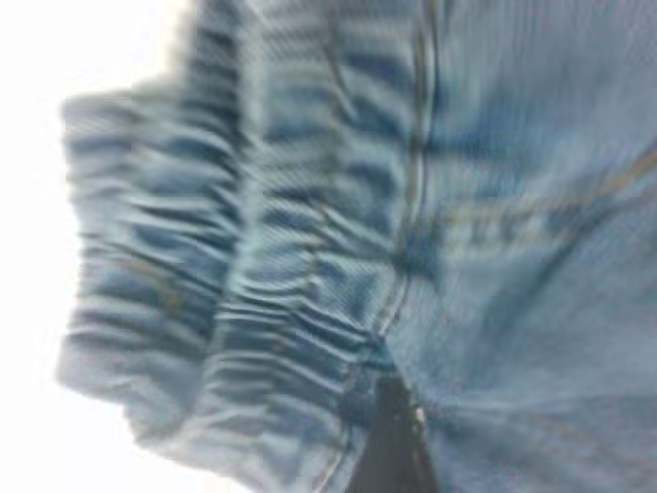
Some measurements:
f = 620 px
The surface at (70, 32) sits 19.0 cm from the camera.
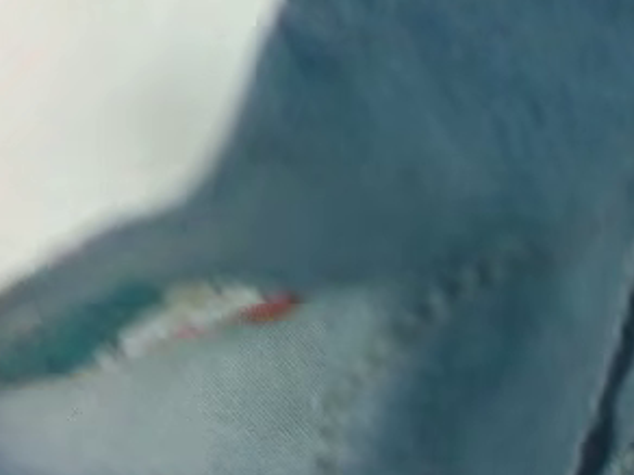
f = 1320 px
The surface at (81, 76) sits 63.6 cm from the camera.
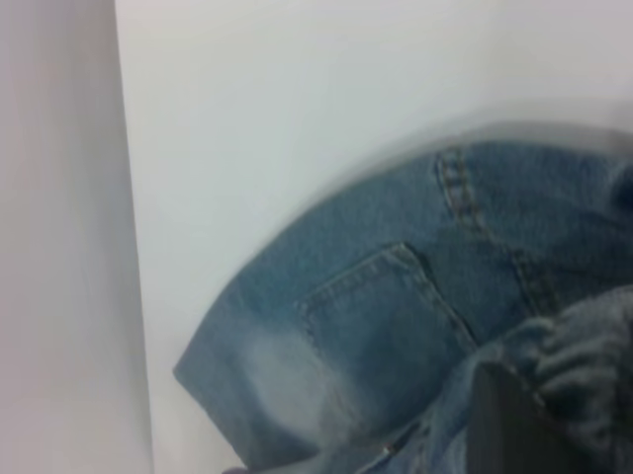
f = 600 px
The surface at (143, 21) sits 29.3 cm from the camera.
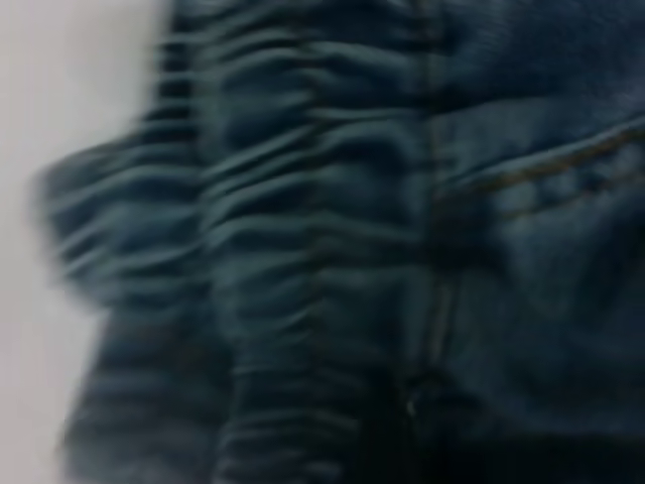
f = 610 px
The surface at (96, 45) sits 16.5 cm from the camera.
